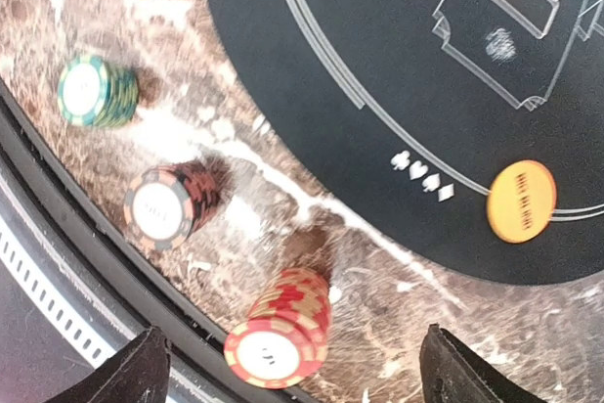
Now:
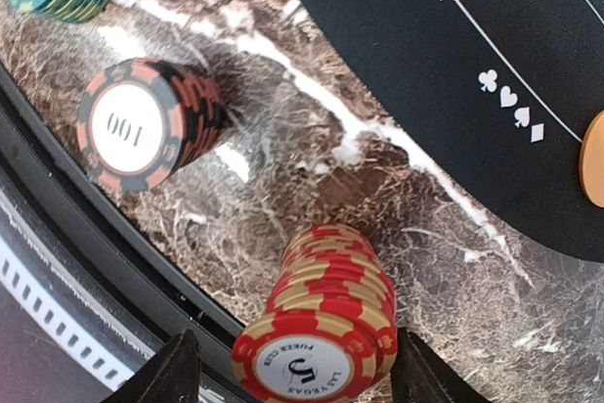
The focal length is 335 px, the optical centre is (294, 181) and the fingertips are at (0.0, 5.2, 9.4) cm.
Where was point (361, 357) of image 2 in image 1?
[301, 347]
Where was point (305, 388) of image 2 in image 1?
[271, 369]
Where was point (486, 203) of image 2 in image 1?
[410, 247]
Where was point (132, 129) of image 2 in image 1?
[161, 212]
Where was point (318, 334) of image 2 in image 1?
[273, 331]
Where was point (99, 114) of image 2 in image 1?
[138, 201]
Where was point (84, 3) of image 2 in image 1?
[117, 118]
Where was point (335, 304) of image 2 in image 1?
[282, 313]
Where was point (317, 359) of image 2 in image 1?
[274, 348]
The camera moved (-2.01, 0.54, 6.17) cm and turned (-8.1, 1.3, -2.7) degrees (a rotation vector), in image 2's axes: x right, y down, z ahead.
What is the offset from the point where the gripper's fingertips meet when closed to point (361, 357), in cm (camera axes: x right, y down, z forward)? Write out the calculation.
Same point in image 1: (301, 347)
Lens distortion: too large to triangulate
Depth ≈ 7.8 cm
Right of the camera ≈ 1.7 cm
Down from the camera ≈ 4.6 cm
Offset = (right, down, depth) − fingertips = (1.7, 4.6, 7.8) − (0.0, 5.2, 9.4) = (1.7, -0.6, -1.6) cm
Between the fingers? maybe
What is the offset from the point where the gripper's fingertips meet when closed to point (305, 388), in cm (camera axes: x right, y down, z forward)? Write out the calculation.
Same point in image 1: (271, 369)
Lens distortion: large, but it mostly cancels out here
Corrected for the turn = (271, 369) rotated by (8.1, -1.3, 2.7) degrees = (258, 310)
Shift in y = 310 − 388 = -78 px
Pixels from centre = 310 − 181 = 129 px
Depth = (focal length × move down − pixels from centre × move ahead) ÷ shift = (335 × 0.54 − 129 × 6.17) ÷ (-78) = (180.9 − 795.93) ÷ (-78) = -615.03 ÷ (-78) = 7.9 cm
Right of the camera ≈ 0.3 cm
Down from the camera ≈ 5.6 cm
Offset = (right, down, depth) − fingertips = (0.3, 5.6, 7.9) − (0.0, 5.2, 9.4) = (0.3, 0.4, -1.5) cm
Between the fingers? yes
